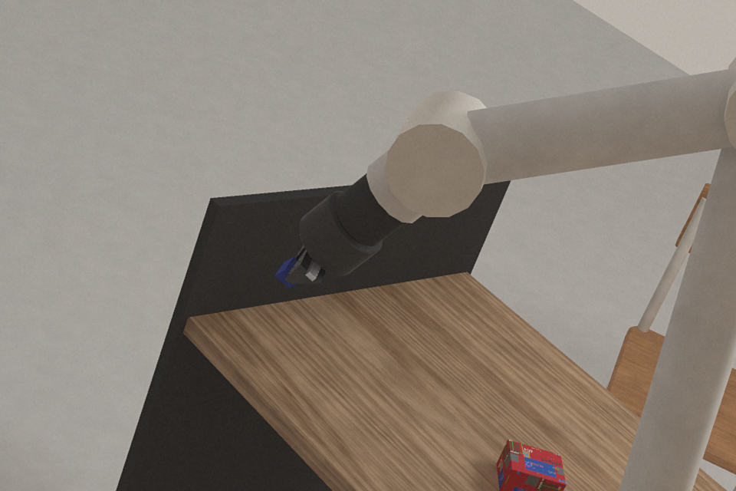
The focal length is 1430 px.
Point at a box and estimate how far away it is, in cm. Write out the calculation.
Position in the image: (529, 469)
Opposite edges: (497, 465), (562, 465)
Span in pixels = 562 - 497 = 65 px
Real span ≈ 8.4 cm
Distance from the camera = focal length × real span / span in pixels = 1430 × 8.4 / 65 = 184.8 cm
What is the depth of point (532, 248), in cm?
467.8
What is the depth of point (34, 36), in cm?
480.0
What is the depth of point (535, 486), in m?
1.83
